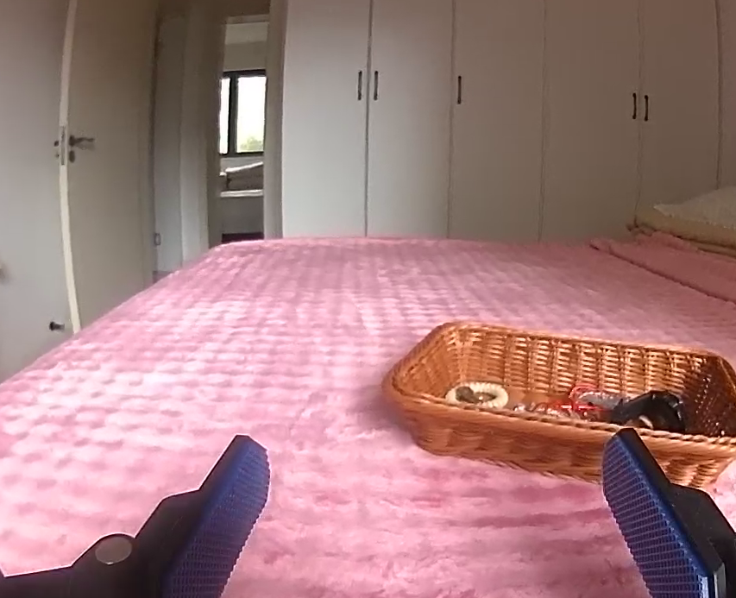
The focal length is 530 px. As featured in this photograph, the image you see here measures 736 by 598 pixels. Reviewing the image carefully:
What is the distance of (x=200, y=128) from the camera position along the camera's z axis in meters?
3.78

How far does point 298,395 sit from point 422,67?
6.274 feet

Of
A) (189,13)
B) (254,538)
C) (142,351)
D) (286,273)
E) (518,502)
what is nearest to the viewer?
(254,538)

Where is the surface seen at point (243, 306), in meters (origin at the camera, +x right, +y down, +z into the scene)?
(-0.194, 0.012, 0.813)

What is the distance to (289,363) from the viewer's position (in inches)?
22.97

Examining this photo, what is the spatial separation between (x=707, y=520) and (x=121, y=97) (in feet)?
9.66

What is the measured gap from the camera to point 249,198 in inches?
189.81

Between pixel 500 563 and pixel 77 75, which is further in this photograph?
pixel 77 75

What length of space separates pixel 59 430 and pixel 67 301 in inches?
80.27

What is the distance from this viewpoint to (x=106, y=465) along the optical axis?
1.204 feet

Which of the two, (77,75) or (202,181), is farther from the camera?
(202,181)

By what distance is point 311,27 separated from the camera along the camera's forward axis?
2.03 metres

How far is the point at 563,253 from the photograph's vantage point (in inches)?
52.61

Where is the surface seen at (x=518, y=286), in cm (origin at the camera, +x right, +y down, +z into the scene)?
(27.6, -2.3, 95.2)

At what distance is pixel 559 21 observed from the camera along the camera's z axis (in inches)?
79.12

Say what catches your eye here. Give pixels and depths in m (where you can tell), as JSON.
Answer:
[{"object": "black watch", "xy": [651, 407], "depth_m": 0.379}, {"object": "pale bead bracelet", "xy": [478, 396]}, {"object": "brown wicker basket", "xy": [715, 396], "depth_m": 0.388}]

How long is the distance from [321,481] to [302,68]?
2039 millimetres

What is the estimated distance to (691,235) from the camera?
1.31m
